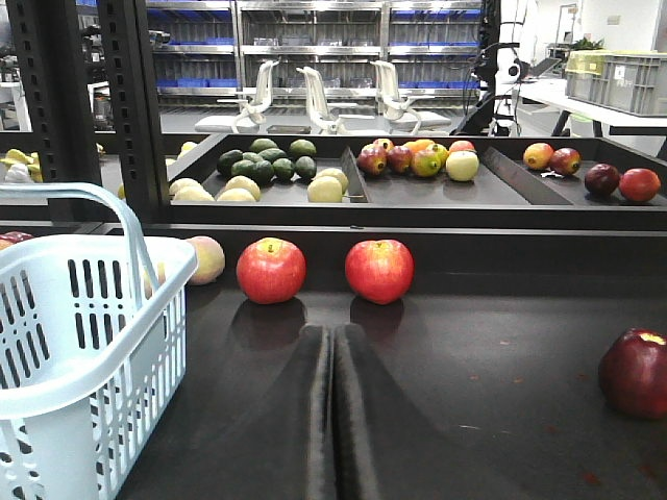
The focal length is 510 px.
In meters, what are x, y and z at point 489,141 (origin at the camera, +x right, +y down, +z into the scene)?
(0.469, -0.279, 1.537)

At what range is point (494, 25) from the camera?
215.7cm

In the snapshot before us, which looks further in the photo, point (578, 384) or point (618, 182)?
point (618, 182)

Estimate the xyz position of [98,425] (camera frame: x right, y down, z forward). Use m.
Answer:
(-0.167, 0.137, 0.375)

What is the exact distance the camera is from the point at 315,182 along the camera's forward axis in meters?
1.067

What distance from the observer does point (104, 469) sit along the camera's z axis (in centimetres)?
38.9

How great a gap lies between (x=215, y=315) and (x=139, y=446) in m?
0.266

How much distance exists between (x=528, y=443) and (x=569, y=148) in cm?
108.2

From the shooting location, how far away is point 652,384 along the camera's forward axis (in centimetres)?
47.9

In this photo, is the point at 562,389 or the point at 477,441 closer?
the point at 477,441

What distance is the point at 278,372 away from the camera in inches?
23.02

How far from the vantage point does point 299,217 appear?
927mm

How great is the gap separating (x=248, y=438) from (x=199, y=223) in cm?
89.6

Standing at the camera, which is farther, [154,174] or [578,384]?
[154,174]

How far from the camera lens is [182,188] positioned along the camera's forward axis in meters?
1.023

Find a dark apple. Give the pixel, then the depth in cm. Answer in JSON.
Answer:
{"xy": [635, 372], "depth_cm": 48.7}

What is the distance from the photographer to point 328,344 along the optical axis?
107 mm

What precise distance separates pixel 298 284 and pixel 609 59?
6.607ft
